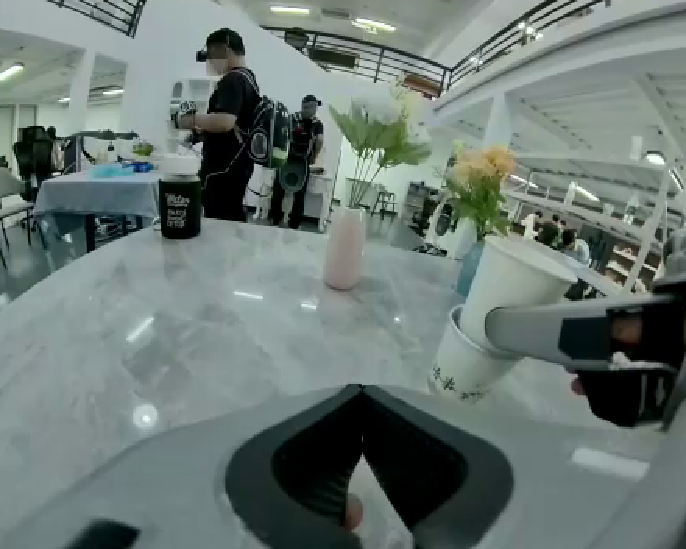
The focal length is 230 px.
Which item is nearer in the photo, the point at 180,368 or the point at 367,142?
the point at 180,368

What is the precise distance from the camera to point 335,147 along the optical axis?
3241 mm

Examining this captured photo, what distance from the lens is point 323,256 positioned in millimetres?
483

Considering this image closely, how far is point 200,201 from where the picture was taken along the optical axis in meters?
0.43

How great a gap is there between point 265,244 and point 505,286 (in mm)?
447

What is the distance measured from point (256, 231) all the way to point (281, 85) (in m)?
3.44

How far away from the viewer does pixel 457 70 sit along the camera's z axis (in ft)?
11.29

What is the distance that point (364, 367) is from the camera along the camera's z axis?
23.0cm

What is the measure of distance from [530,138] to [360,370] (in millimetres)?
5113

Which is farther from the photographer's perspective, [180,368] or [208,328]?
[208,328]

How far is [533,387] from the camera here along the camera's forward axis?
0.730 feet

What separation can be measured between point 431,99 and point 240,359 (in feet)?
18.47

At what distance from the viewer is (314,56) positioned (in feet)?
11.93

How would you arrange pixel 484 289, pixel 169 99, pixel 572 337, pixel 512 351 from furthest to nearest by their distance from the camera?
pixel 169 99 > pixel 484 289 > pixel 512 351 > pixel 572 337

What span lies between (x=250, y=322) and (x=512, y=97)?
11.809 ft

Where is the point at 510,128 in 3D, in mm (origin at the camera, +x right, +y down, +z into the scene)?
(2060, -1833, 2225)

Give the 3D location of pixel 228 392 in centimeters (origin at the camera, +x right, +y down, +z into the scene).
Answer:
(-9.5, 9.7, 17.5)

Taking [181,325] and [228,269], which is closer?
[181,325]

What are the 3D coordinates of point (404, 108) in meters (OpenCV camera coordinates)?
(0.082, -0.232, 0.279)

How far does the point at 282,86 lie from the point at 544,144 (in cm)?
452.4

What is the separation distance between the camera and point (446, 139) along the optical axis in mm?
4551

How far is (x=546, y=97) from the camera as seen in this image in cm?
177.1

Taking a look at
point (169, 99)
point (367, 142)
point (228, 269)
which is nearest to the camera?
point (367, 142)
